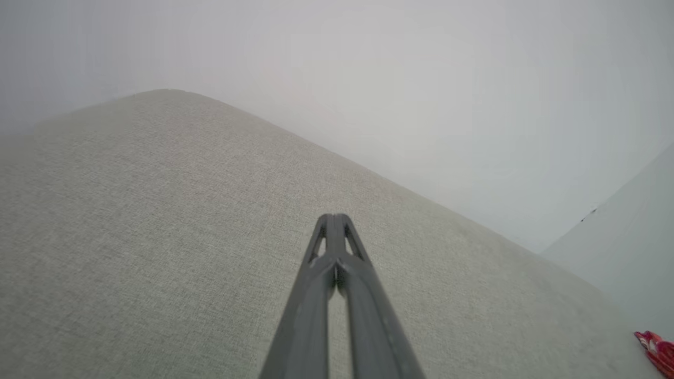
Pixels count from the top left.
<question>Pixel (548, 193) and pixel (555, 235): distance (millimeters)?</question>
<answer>Around 157 mm.</answer>
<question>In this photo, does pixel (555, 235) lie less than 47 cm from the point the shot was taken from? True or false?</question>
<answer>False.</answer>
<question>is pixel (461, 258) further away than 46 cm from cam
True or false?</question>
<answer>False.</answer>
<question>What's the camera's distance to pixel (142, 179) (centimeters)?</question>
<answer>Around 24.0 cm.</answer>
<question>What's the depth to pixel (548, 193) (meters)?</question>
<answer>Around 0.662 m.</answer>
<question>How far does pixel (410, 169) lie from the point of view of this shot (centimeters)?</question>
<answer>Around 65.8 cm.</answer>
